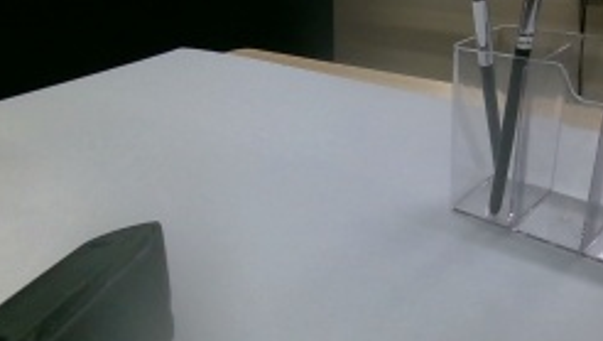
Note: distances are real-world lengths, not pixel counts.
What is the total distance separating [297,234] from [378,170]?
92 mm

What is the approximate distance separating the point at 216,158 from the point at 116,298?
35.0 cm

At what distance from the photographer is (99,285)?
72 mm

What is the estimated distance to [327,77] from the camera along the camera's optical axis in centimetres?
58.4

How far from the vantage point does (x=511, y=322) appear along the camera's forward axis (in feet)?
0.747

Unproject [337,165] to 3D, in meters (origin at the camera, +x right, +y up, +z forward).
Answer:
(0.027, 0.003, 0.389)

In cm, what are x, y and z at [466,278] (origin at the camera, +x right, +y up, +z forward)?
(8.4, -5.5, 26.0)

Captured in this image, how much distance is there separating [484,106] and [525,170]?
4.0 cm

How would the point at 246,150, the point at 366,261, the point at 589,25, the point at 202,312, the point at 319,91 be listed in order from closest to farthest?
the point at 202,312 → the point at 366,261 → the point at 246,150 → the point at 319,91 → the point at 589,25

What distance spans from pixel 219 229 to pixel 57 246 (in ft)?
0.308

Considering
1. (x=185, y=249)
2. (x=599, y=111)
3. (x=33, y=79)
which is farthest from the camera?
(x=33, y=79)

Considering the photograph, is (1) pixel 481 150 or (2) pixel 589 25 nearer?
(1) pixel 481 150

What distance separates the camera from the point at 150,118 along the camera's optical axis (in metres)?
0.513

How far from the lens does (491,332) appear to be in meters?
0.224

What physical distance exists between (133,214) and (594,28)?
4.532 ft

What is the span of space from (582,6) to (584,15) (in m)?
0.026

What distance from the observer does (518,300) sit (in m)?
0.240

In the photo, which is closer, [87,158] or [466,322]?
[466,322]

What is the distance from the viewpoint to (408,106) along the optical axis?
1.587 ft

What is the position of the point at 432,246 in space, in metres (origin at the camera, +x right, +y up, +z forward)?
(0.073, -0.042, 0.288)

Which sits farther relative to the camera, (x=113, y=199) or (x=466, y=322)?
(x=113, y=199)

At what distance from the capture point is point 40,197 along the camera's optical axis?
39.2 cm

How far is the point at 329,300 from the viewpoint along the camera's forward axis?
0.258 metres
